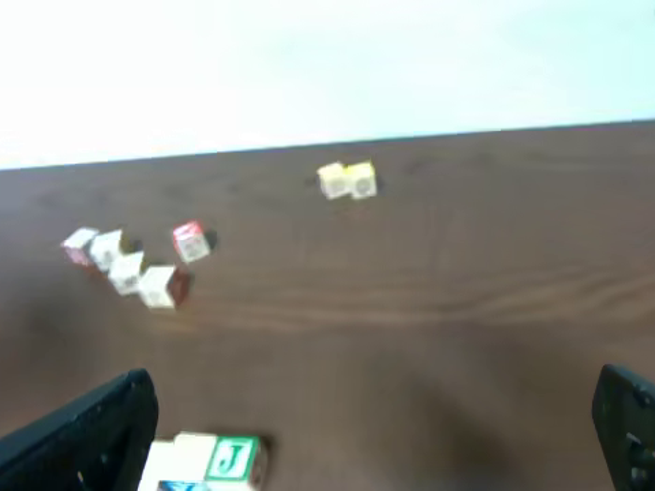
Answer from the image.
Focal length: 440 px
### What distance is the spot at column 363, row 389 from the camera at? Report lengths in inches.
Approximately 14 inches.

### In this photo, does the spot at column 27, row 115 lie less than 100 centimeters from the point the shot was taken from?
Yes.

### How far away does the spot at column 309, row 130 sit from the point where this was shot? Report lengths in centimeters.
Approximately 67 centimeters.

